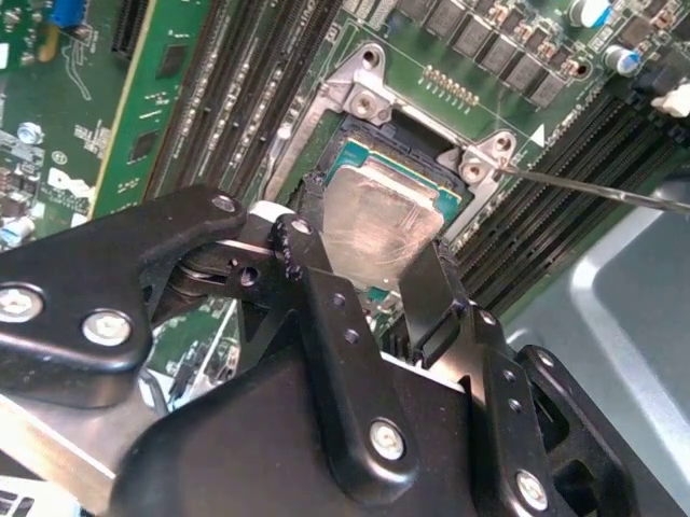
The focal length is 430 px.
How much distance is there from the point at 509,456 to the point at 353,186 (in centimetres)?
9.1

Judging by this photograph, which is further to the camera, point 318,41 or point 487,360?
point 318,41

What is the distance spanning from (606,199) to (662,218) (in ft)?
0.069

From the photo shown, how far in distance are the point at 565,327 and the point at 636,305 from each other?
0.028 meters

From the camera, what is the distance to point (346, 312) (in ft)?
0.275

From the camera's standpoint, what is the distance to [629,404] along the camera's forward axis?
13.9 centimetres

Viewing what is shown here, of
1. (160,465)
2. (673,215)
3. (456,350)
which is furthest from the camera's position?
(673,215)

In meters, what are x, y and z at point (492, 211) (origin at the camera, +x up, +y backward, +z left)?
(0.018, -0.169, -0.059)

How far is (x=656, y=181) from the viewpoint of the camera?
16.1 cm

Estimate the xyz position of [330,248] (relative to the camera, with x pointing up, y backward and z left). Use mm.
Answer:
(3, -151, 4)

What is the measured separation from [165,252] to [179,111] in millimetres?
82

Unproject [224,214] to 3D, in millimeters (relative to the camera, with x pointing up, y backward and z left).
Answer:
(10, -101, 28)

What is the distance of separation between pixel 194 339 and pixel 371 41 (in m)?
0.159

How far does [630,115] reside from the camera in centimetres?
14.4

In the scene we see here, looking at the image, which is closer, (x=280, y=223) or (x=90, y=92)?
(x=280, y=223)

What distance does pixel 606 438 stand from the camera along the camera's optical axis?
3.58 inches

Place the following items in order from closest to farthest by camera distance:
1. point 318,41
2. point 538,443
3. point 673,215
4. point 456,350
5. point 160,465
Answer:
point 160,465
point 538,443
point 456,350
point 318,41
point 673,215

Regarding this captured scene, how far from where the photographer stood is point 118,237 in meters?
0.077

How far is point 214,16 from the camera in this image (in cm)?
12.9

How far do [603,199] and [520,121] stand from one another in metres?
0.050

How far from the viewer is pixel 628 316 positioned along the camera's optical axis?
0.157 m

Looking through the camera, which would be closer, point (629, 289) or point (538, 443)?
point (538, 443)

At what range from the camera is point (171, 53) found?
0.120m
